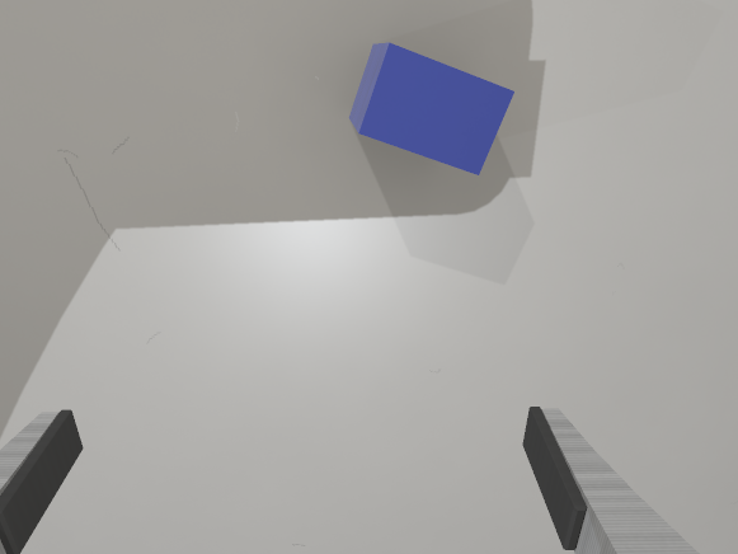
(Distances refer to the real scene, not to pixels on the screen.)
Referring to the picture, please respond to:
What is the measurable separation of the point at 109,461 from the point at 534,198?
20.5 cm

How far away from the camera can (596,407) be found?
24.6 centimetres

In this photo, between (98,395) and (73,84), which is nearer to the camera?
(73,84)

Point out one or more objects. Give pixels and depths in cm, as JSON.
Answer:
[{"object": "block", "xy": [428, 107], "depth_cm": 15.1}]

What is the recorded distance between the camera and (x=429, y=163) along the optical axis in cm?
19.6

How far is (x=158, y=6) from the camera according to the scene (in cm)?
16.8

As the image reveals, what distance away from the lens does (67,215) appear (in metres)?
0.189

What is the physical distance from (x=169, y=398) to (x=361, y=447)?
8.5cm

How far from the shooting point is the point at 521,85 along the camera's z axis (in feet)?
0.619

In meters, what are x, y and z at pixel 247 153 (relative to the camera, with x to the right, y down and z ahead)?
(-0.042, -0.043, 0.187)

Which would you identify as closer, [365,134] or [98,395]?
[365,134]

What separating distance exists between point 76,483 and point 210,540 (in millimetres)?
66

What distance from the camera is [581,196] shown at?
0.678 ft

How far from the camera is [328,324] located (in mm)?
216

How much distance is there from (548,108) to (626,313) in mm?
93

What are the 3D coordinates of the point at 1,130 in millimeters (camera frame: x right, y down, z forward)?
(-120, -48, 176)

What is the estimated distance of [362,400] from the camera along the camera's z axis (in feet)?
0.759

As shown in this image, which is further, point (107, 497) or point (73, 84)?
point (107, 497)
